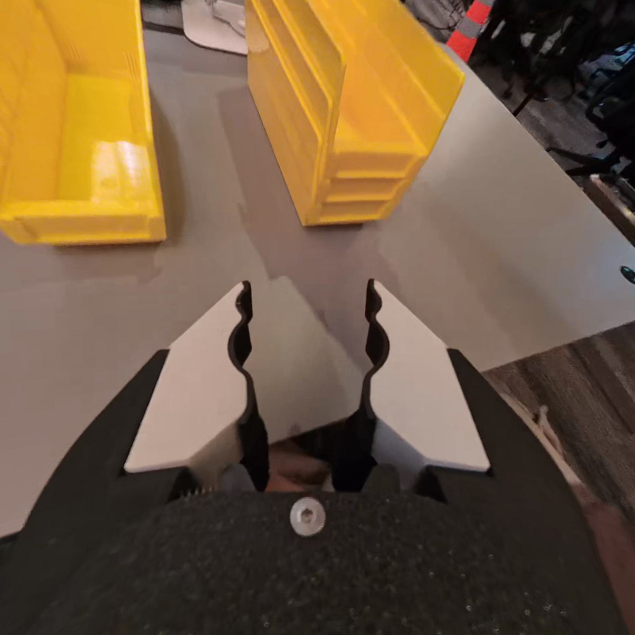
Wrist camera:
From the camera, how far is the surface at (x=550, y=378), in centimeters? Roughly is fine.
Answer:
116 cm
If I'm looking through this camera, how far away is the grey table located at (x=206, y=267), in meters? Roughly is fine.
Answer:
0.26 m
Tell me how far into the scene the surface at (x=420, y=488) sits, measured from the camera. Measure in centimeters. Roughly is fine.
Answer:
7 cm
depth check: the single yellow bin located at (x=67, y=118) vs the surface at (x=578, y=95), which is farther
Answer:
The surface at (x=578, y=95)
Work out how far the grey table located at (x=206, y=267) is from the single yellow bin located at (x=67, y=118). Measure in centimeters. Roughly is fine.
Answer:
23 cm
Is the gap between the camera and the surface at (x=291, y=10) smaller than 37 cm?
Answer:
Yes
